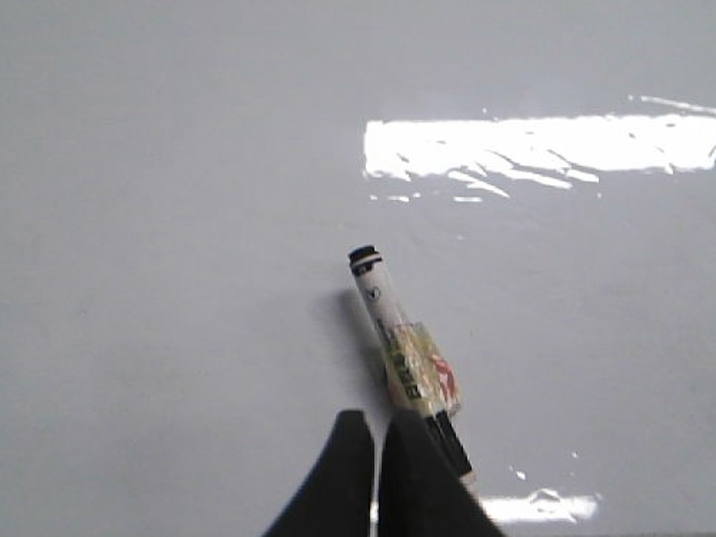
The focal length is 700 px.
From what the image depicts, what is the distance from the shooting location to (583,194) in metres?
0.36

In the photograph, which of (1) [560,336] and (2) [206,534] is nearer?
(2) [206,534]

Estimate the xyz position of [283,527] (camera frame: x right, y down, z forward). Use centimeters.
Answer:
(-0.8, 2.8, 7.8)

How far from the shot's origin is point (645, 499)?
31.6cm

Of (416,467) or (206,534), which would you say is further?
(206,534)

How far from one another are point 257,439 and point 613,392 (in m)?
0.17

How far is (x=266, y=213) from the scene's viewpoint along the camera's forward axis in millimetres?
341

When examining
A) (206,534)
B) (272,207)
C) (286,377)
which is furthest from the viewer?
(272,207)

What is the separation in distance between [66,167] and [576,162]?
9.94 inches

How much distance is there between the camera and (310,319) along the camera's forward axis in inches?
12.87

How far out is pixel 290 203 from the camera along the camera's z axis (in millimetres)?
343

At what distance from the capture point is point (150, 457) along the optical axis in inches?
11.95

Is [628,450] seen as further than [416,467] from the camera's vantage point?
Yes

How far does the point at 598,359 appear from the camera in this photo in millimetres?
333

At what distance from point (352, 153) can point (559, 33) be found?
0.453 feet

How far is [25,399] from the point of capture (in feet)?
1.00

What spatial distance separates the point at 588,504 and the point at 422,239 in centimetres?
14.2

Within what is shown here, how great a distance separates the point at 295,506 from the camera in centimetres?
8.3

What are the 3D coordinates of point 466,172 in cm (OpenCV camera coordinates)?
(5.5, -4.9, 35.6)

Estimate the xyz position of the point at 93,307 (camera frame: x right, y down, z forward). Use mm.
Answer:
(-118, 17, 320)

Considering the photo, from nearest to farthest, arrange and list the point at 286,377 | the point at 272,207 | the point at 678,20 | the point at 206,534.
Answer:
the point at 206,534 < the point at 286,377 < the point at 272,207 < the point at 678,20

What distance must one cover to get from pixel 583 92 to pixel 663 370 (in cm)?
15.1

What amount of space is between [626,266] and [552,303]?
0.146 ft
